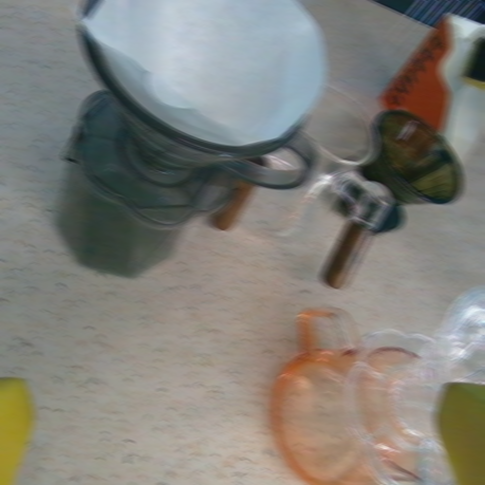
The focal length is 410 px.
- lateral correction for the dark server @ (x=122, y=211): Left: 6.0cm.
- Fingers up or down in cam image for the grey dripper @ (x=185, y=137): Up.
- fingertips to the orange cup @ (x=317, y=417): 25.9cm.
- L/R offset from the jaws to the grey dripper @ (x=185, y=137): Left: 1.9cm.
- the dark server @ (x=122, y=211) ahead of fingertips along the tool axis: 13.9cm.
